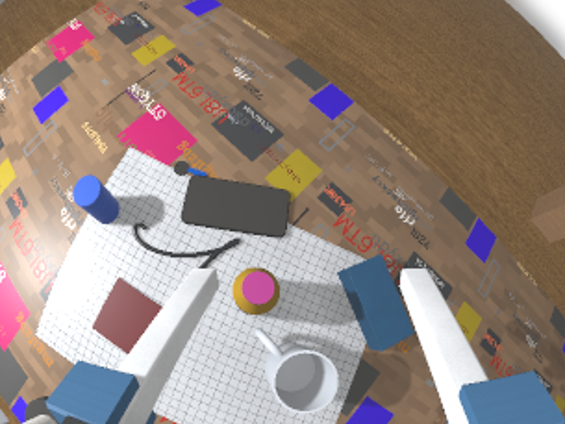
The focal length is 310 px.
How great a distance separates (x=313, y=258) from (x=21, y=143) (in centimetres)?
53.2

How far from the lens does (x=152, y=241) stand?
0.397 m

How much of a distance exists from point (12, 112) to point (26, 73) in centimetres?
9.6

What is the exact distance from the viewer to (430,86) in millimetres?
1709

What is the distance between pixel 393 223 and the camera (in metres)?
0.454

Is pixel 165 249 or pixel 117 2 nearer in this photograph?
pixel 165 249

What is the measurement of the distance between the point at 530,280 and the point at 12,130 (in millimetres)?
1010

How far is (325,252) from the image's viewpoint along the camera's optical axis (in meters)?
0.425

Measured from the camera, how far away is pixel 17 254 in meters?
0.357

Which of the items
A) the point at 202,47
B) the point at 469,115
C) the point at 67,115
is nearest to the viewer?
the point at 67,115

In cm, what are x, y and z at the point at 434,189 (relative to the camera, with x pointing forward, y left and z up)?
(48.6, -25.5, 3.9)

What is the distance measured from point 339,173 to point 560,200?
1713mm

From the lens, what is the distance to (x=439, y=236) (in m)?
0.459

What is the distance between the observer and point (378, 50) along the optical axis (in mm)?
1734

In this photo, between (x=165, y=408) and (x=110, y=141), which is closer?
(x=165, y=408)

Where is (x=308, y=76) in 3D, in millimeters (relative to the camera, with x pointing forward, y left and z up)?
(523, -40, 240)

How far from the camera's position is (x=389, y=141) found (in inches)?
19.79
